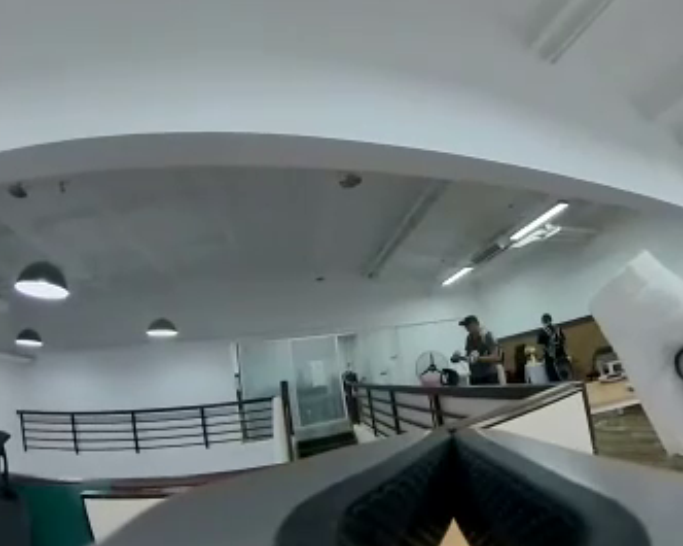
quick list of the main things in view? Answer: dome lamps, tube lights, railings, fan, person in cap, dark gripper fingers
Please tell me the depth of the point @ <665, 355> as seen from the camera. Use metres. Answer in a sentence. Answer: The range from the camera to the point @ <665, 355> is 0.13m.
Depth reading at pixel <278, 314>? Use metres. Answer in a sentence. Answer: Pixel <278, 314> lies at roughly 5.67m from the camera.
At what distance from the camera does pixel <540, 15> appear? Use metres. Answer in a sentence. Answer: From the lens, pixel <540, 15> is about 1.79m away.
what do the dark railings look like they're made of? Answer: Black metal, by the look of it
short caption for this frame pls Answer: Wide-angle view of a white-walled indoor workspace
